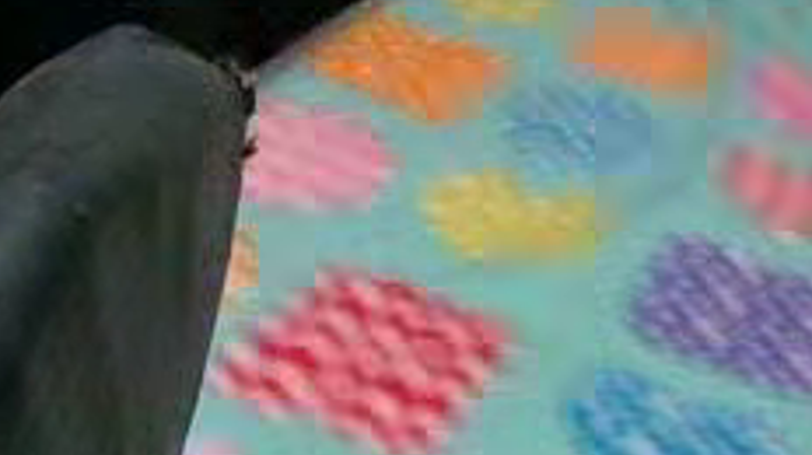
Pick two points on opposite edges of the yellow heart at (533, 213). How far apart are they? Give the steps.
True size ≈ 12.5 cm
Endpoints: (425, 213), (607, 213)
Apparent size = 607 − 425 = 182 px
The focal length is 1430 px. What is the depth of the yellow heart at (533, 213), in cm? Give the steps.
Depth = focal length × true size ÷ apparent size = 1430 × 12.5 ÷ 182 = 98.2 cm
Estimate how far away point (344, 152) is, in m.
0.968
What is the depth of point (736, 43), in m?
1.276
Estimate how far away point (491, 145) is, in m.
1.019
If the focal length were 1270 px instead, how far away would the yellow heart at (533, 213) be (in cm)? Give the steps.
Depth = focal length × true size ÷ apparent size = 1270 × 12.5 ÷ 182 = 87.2 cm
